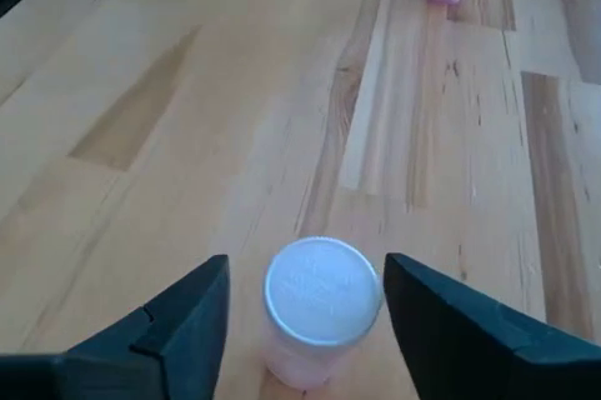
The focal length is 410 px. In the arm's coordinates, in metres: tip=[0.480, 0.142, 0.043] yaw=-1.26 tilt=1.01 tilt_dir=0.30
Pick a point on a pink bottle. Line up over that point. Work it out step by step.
Pink bottle: pixel (322, 306)
Where the gripper would land: (316, 270)
Offset right in the picture ≈ 0.000 m
Offset up in the picture ≈ -0.015 m
Picture right, in the arm's axes = (cos(yaw), sin(yaw)) = (cos(-1.26), sin(-1.26)) = (0.306, -0.952)
Picture up, in the arm's axes = (-sin(yaw), cos(yaw)) = (0.952, 0.306)
Move = offset right × picture right + offset up × picture up = 0.000 × (0.306, -0.952) + (-0.015) × (0.952, 0.306) = (-0.014, -0.005) m
Goal = tip + move = (0.480, 0.142) + (-0.014, -0.005) = (0.466, 0.137) m
Distance to move = √((-0.014)² + (-0.005)²) = 0.015 m
Lined up before the move (within 0.02 m)? 0.015 < 0.02, so yes
